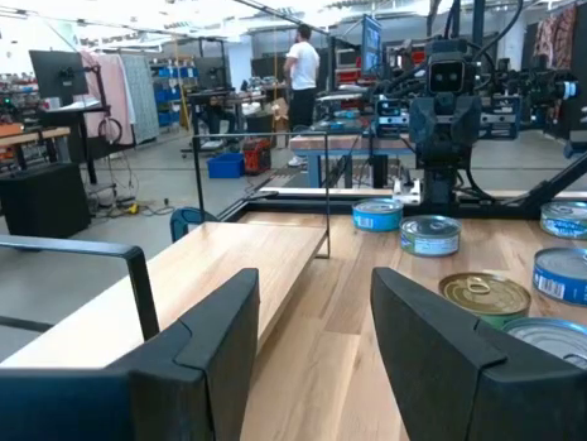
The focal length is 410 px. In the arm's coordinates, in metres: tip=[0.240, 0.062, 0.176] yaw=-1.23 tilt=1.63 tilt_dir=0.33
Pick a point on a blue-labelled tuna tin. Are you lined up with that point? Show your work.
Blue-labelled tuna tin: pixel (578, 276)
Spot straight below the gripper: below the picture
Error right in the picture ≈ 0.287 m
Error up in the picture ≈ 0.289 m
Picture right, in the arm's axes = (cos(yaw), sin(yaw)) = (cos(-1.23), sin(-1.23)) = (0.334, -0.942)
Picture up, in the arm's axes = (-sin(yaw), cos(yaw)) = (0.942, 0.334)
Move = error right * picture right + error up * picture up = 0.287 * (0.334, -0.942) + 0.289 * (0.942, 0.334) = (0.368, -0.174) m
Target = tip + move = (0.240, 0.062) + (0.368, -0.174) = (0.608, -0.112) m
Distance to move = sqrt(0.368^2 + (-0.174)^2) = 0.407 m
Lined up (within 0.02 m)? 0.407 >= 0.02, so no
